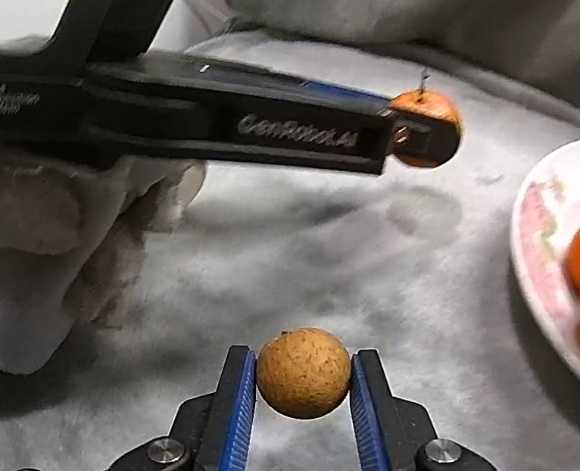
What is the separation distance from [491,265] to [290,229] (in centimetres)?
10.3

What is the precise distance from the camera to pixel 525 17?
0.27 m

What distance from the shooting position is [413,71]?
34.3 centimetres

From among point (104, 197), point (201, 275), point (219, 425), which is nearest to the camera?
point (219, 425)

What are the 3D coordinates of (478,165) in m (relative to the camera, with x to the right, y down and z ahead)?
(0.110, -0.041, 0.255)

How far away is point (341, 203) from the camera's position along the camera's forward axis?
0.822 ft

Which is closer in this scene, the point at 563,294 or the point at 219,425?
the point at 219,425

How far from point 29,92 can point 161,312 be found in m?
0.14

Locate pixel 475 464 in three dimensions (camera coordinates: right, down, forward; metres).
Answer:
(0.032, 0.040, 0.069)

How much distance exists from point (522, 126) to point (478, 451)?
217 mm

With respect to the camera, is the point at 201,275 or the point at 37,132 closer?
the point at 37,132

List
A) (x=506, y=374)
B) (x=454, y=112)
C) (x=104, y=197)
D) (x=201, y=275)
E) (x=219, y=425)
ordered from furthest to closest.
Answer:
(x=201, y=275)
(x=454, y=112)
(x=506, y=374)
(x=104, y=197)
(x=219, y=425)

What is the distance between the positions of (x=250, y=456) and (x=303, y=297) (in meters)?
0.08

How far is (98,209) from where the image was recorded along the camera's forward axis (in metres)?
0.14

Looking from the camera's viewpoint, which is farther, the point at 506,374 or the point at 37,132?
the point at 506,374

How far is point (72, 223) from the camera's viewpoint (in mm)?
131

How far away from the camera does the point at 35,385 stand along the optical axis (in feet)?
0.62

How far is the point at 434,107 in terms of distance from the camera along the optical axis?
0.609ft

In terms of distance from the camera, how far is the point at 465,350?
17.5cm

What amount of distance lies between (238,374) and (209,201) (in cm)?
17.5

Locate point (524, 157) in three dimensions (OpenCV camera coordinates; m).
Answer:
(0.140, -0.047, 0.253)

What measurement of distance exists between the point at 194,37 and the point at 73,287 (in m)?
0.38

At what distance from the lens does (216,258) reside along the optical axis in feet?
0.77
